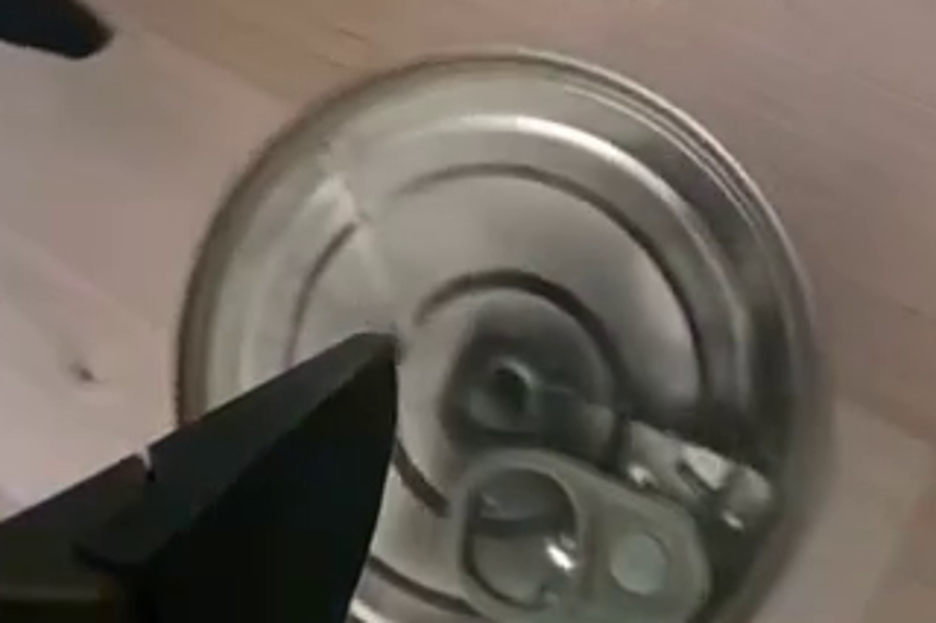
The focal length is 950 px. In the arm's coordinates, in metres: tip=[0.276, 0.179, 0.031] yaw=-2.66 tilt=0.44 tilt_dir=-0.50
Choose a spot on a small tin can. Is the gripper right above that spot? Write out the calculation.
Small tin can: pixel (501, 384)
Spot straight below the gripper: (702, 366)
Error right in the image ~ -0.026 m
Error up in the image ~ -0.004 m
Image right, in the arm's axes = (cos(yaw), sin(yaw)) = (cos(-2.66), sin(-2.66)) = (-0.886, -0.463)
Image up, in the arm's axes = (-sin(yaw), cos(yaw)) = (0.463, -0.886)
Move = error right * image right + error up * image up = -0.026 * (-0.886, -0.463) + (-0.004) * (0.463, -0.886) = (0.021, 0.016) m
Target = tip + move = (0.276, 0.179) + (0.021, 0.016) = (0.297, 0.195) m
Distance to move = sqrt(0.021**2 + 0.016**2) = 0.026 m
Lined up (within 0.02 m)? 0.026 >= 0.02, so no
